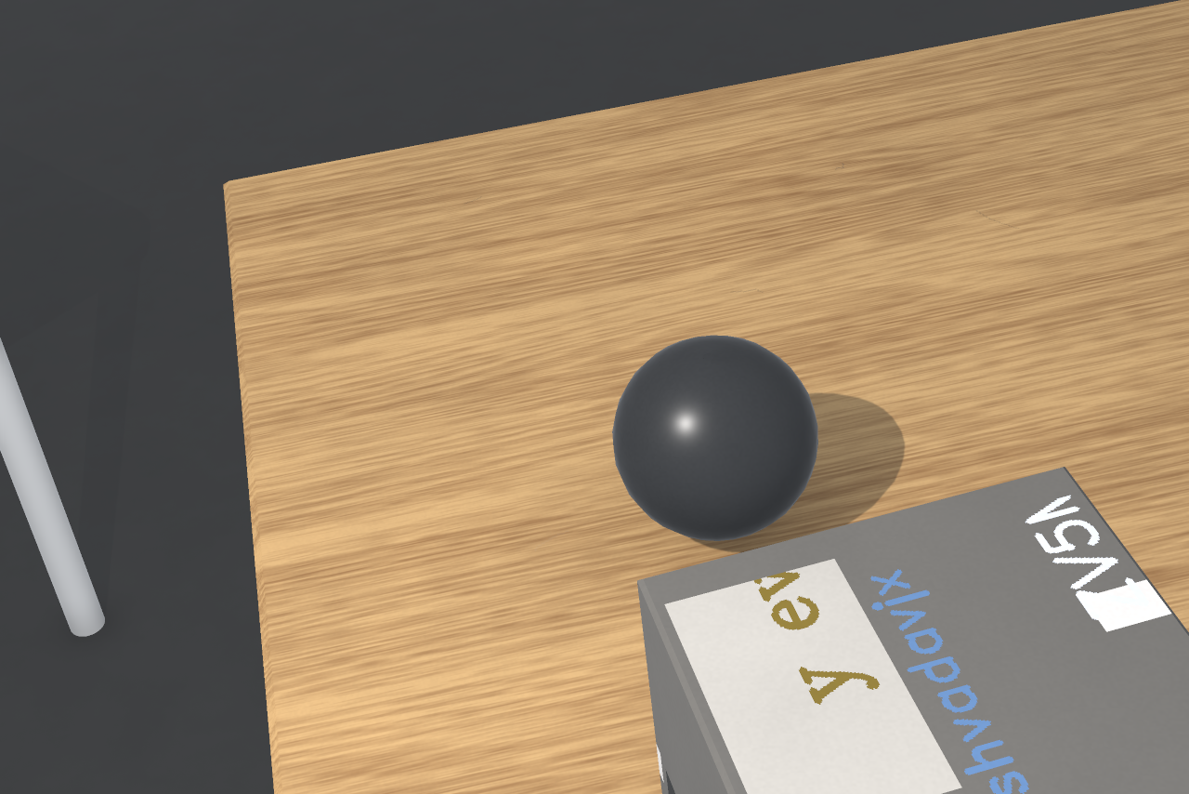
- What's the depth to the ball located at (715, 437)?
- 36.9 cm.
- Between point (810, 374) and point (764, 504), how far is it?
- 7.0 cm.
- Estimate depth: point (520, 637).
- 38.0 cm.
- does point (959, 496) sit closer to the lens than point (764, 504) does
(yes/no)
- Yes.
- Tell me the distance from the camera to point (810, 374).
- 43.8 cm.
